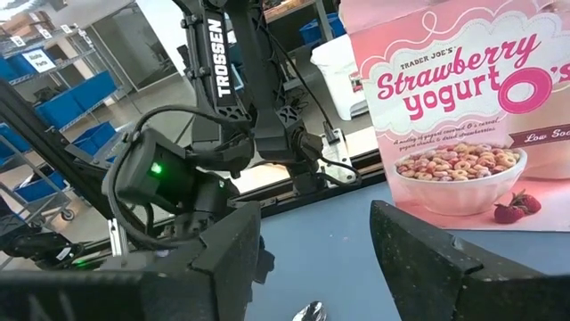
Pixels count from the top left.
In the tool frame, the up-or-down offset from the tool line to the fruit at (509,213) is 109 millimetres down.
To aim the arm at the pink box at (464,63), jog it 143 millimetres right and 49 millimetres up.
For alignment with the fruit at (509,213), the direction of travel is right.
The along-axis distance from the fingertips to the fruit at (509,213) works out to 182 millimetres.
Along the gripper's pointing direction, the pink box at (464,63) lies ahead of the fingertips by 164 millimetres.
